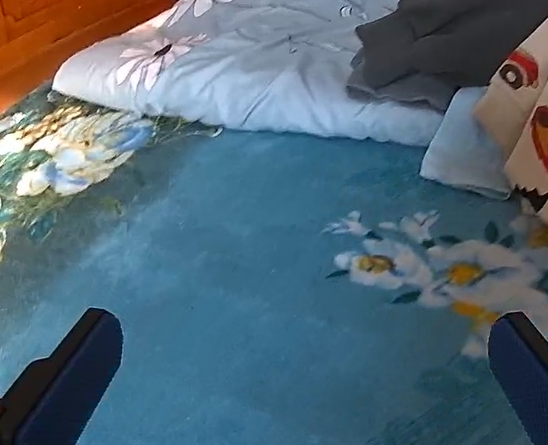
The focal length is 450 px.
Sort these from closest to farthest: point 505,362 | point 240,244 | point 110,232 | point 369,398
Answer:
point 505,362
point 369,398
point 240,244
point 110,232

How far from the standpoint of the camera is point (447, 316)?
0.863 ft

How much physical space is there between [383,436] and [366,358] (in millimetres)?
53

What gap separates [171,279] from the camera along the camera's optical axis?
0.331 metres

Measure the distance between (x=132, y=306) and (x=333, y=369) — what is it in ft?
0.506

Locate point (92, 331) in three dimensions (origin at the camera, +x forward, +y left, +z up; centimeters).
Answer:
(9.6, 4.2, -2.6)

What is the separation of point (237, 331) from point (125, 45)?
0.488 metres

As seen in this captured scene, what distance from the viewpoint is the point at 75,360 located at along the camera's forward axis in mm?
86

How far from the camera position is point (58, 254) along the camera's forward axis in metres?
0.375

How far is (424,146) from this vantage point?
1.307 ft

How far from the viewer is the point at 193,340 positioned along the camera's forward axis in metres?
0.282

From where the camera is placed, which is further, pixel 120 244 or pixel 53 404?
pixel 120 244

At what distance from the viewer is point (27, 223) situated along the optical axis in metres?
0.427

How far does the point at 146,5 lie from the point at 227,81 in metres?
0.722

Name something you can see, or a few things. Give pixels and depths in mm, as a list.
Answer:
- bed (222, 252): 346 mm

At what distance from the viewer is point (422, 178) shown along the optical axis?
0.374 m

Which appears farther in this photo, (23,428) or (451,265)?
(451,265)

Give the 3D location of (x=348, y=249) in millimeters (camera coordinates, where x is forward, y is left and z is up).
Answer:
(328, -55, -20)
